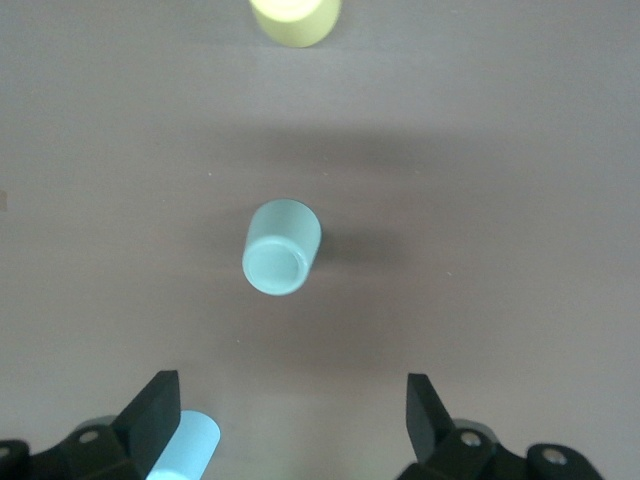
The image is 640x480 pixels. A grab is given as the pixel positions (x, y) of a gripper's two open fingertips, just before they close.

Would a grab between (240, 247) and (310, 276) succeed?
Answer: Yes

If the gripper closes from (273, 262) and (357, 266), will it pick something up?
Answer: No

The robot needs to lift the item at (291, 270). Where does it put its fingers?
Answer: [[237, 234], [322, 262]]

